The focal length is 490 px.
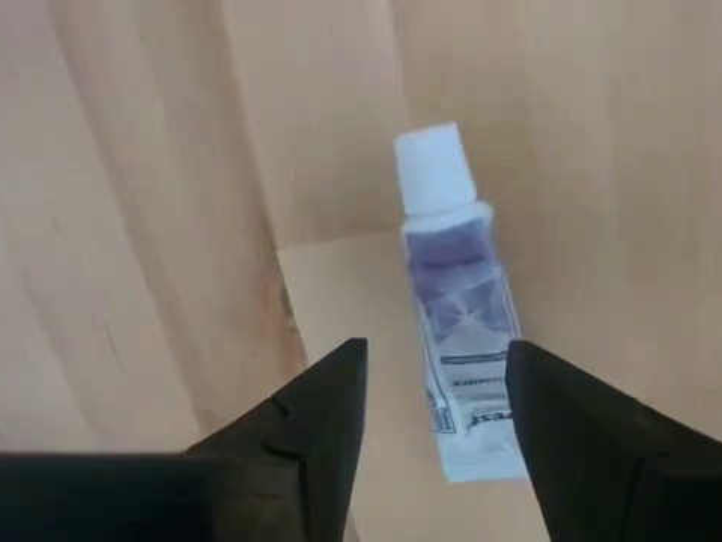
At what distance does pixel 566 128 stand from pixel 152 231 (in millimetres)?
121

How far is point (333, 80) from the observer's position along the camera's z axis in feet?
0.41

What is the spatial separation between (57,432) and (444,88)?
18.7cm

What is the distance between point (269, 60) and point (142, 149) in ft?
0.15

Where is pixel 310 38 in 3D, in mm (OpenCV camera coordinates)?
(-12, -58, 124)

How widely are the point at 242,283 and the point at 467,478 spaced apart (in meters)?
0.09

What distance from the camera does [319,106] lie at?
0.13 m

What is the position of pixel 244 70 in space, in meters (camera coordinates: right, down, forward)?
(-0.030, -0.053, 0.131)

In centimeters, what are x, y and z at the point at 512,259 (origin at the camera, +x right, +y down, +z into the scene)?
(4.1, -0.3, 12.8)

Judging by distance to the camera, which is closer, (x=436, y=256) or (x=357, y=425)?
(x=357, y=425)

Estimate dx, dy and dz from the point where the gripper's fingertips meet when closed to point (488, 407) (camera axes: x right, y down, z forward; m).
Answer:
(0.015, 0.017, 0.020)

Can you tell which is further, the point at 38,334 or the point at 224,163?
the point at 38,334

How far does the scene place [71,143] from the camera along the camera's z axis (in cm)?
15.1

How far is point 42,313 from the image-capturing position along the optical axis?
0.17 m

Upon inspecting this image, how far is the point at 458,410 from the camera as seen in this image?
13.1 cm

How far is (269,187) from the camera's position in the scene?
5.48 inches

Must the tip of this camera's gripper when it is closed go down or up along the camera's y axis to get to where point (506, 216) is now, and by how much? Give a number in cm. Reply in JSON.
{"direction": "up", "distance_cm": 3.3}

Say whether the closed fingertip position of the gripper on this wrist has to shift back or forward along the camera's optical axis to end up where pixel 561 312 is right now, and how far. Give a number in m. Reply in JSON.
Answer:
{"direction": "forward", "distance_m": 0.021}

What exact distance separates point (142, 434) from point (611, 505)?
0.544ft

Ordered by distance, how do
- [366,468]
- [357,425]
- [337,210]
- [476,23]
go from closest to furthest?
1. [357,425]
2. [476,23]
3. [337,210]
4. [366,468]

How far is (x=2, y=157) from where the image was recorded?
0.521 feet

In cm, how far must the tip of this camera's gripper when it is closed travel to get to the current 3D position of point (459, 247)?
2.5

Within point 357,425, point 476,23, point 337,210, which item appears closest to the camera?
point 357,425

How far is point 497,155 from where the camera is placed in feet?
0.40

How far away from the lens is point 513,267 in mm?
128

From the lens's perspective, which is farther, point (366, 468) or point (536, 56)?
point (366, 468)

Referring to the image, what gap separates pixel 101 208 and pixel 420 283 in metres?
0.10
